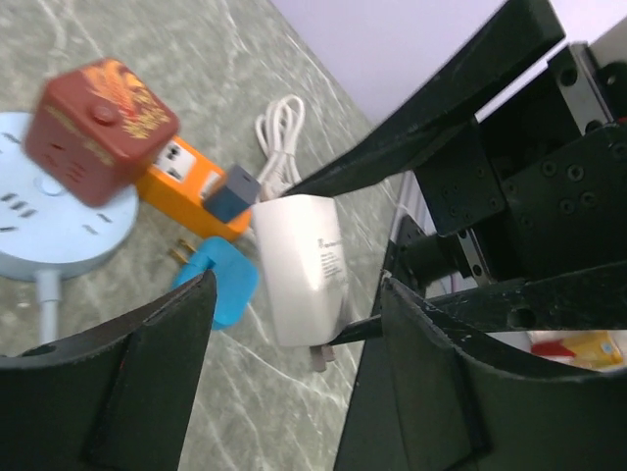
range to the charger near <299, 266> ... 0.147 metres.
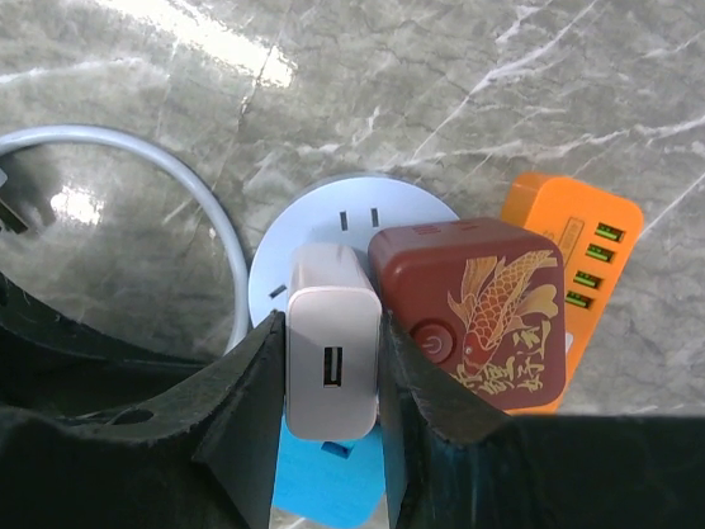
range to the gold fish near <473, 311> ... 0.152 metres.
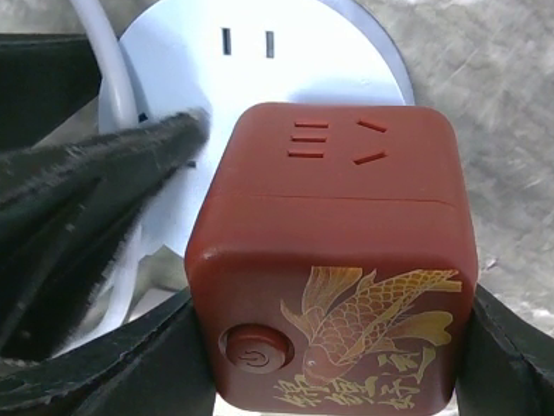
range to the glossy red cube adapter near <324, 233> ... 0.104 metres.
